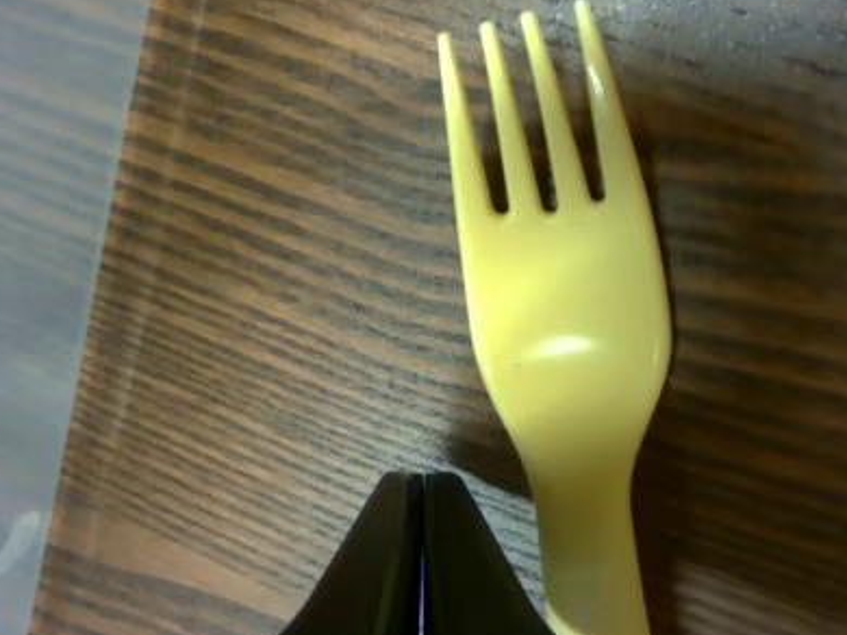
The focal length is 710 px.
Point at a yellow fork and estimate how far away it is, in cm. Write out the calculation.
Position in the image: (563, 266)
Edges: (475, 346), (668, 315)
Apparent size = √((668 − 475)² + (346 − 315)²) = 195 px
Actual size ≈ 2.5 cm
Distance = focal length × actual size ÷ apparent size = 710 × 2.5 ÷ 195 = 9.1 cm
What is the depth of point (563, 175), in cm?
9.1
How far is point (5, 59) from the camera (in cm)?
12.2
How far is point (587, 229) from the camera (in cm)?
8.9
